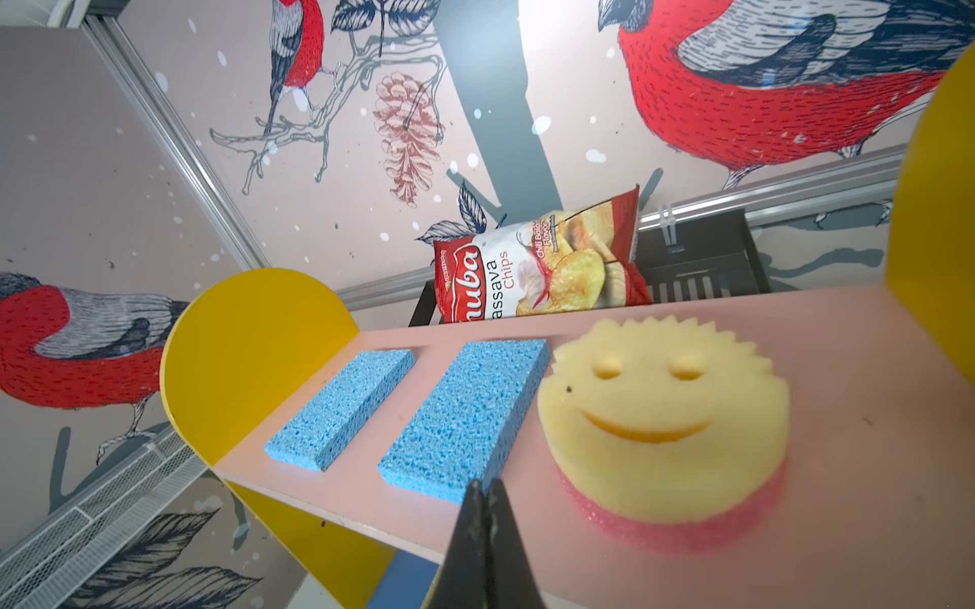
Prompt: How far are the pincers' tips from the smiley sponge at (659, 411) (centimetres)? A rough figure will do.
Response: Distance is 9cm.

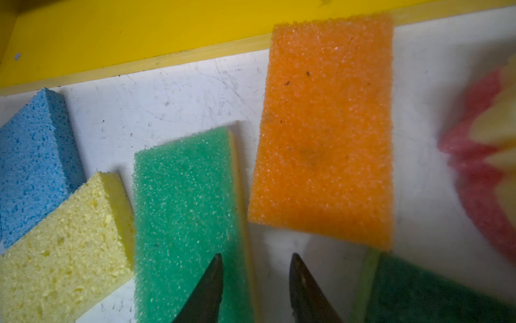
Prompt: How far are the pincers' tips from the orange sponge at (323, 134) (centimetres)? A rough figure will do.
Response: Distance is 7cm.

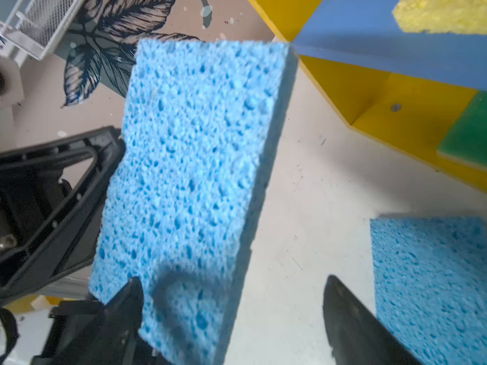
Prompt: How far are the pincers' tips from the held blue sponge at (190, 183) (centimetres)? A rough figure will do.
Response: Distance is 4cm.

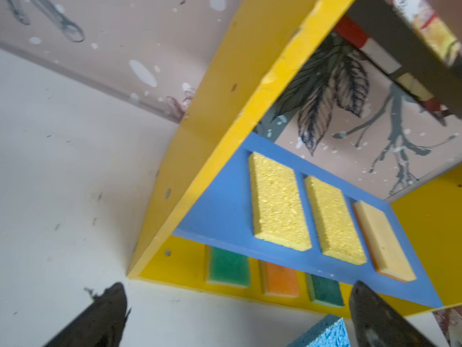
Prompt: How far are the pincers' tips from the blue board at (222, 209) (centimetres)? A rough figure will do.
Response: Distance is 16cm.

